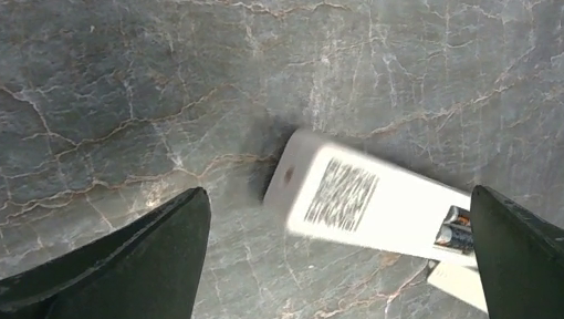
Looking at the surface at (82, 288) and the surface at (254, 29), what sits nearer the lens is the surface at (82, 288).
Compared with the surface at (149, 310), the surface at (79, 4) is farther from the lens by 1 inch.
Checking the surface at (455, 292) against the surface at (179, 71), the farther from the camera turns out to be the surface at (455, 292).
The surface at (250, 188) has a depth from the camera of 7 inches.
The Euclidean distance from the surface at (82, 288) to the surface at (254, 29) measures 4 inches.
